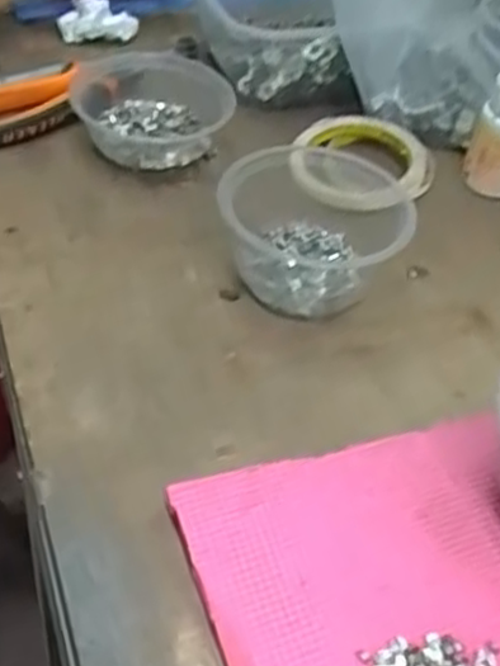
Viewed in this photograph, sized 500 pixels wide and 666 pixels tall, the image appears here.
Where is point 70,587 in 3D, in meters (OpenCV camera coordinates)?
(-0.081, 0.116, 0.388)

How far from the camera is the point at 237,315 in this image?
51.9 centimetres

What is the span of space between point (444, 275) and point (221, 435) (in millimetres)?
207

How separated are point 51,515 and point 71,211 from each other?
9.25 inches

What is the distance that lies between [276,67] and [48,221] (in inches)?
8.91

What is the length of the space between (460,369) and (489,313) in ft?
0.181

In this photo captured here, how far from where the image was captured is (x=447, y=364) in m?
0.507

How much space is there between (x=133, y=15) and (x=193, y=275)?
315 mm

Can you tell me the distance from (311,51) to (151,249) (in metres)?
0.219

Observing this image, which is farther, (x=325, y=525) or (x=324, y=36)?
(x=324, y=36)

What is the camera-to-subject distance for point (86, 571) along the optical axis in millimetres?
392

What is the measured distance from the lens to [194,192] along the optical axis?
1.917 feet

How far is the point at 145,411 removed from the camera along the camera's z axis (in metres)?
0.452

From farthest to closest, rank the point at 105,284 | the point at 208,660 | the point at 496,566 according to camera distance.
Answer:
1. the point at 105,284
2. the point at 496,566
3. the point at 208,660

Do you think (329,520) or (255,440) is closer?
(329,520)

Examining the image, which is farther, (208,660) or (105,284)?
(105,284)

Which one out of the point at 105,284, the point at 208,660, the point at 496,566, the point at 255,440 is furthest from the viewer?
the point at 105,284

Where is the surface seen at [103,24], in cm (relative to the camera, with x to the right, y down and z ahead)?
(-12.1, -25.5, 70.3)

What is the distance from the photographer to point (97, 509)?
412 mm

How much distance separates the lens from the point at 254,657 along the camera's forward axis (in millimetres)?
363

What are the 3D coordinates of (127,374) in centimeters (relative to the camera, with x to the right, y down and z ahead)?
(-6.8, 2.3, 47.3)

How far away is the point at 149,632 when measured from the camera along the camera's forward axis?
1.230ft

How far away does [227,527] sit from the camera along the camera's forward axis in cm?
39.8
